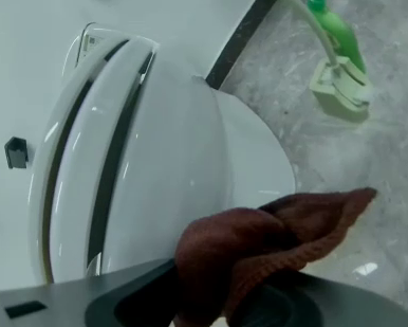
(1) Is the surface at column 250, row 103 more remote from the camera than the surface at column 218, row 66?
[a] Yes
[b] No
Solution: [b] No
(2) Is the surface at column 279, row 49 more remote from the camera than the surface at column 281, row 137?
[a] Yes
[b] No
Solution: [a] Yes
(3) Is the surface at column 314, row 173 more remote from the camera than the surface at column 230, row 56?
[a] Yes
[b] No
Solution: [b] No
